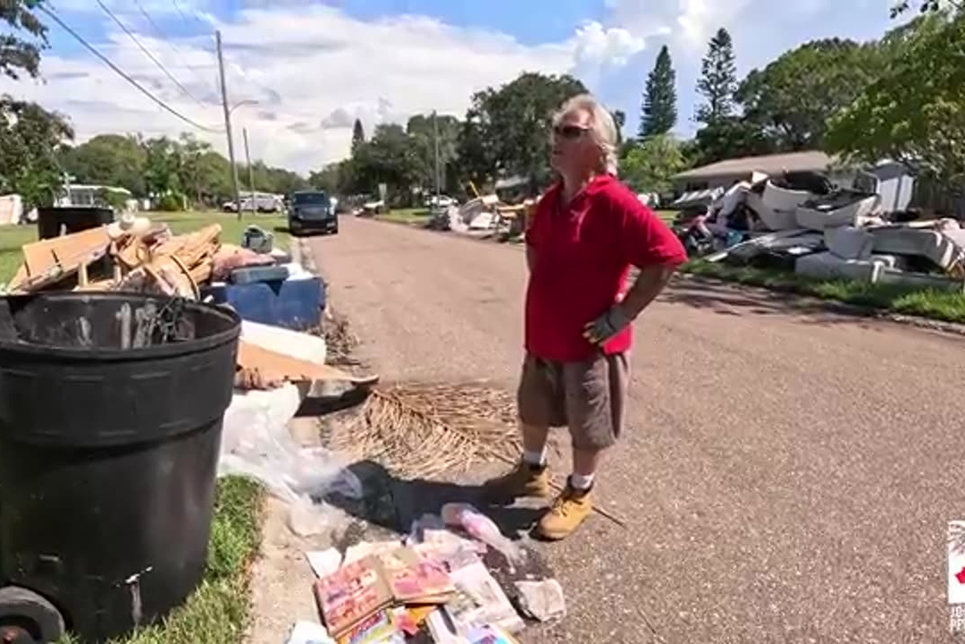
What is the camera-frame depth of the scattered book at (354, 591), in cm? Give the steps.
Edge pixels: (320, 615), (385, 574)
Physical span parallel to the image plane ≈ 26.9 cm
Span in pixels = sqrt((385 - 320)^2 + (615 - 574)^2) = 77 px
Focal length ≈ 740 px
Depth = focal length * physical span / span in pixels = 740 * 26.9 / 77 = 258.5 cm
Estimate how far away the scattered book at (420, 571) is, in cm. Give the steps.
Edge pixels: (384, 576), (450, 576)
Physical span parallel to the image plane ≈ 23.6 cm
Span in pixels = 450 - 384 = 66 px
Depth = focal length * physical span / span in pixels = 740 * 23.6 / 66 = 264.6 cm
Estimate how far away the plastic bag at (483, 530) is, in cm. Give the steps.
Edge pixels: (442, 506), (525, 557)
Physical span parallel to the image plane ≈ 41.5 cm
Span in pixels = sqrt((525 - 442)^2 + (557 - 506)^2) = 97 px
Depth = focal length * physical span / span in pixels = 740 * 41.5 / 97 = 316.6 cm
